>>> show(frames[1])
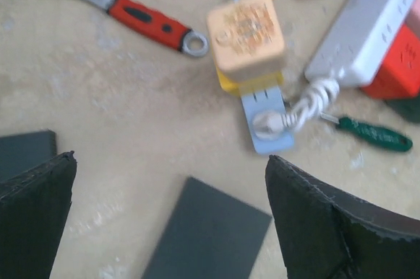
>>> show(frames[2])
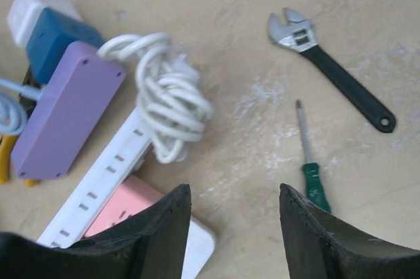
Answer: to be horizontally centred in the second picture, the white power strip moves right.
